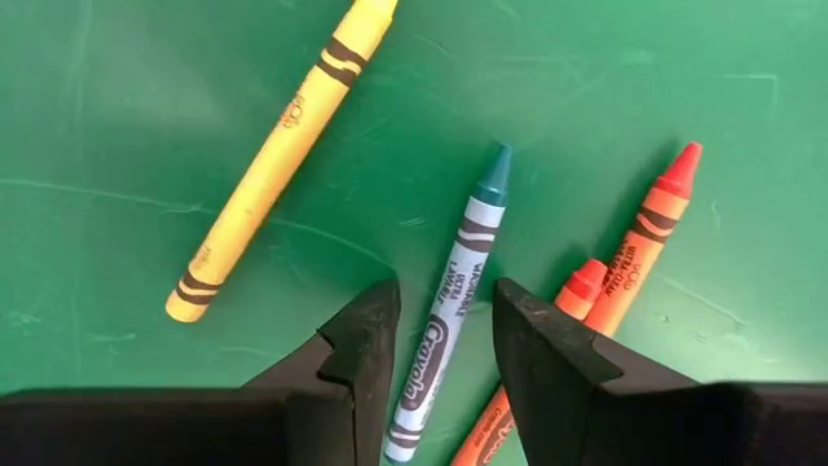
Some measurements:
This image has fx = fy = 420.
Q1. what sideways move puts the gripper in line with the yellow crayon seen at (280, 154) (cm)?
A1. Left 3.8 centimeters.

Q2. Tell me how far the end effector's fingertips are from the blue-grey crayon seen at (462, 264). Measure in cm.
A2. 1.1 centimeters.

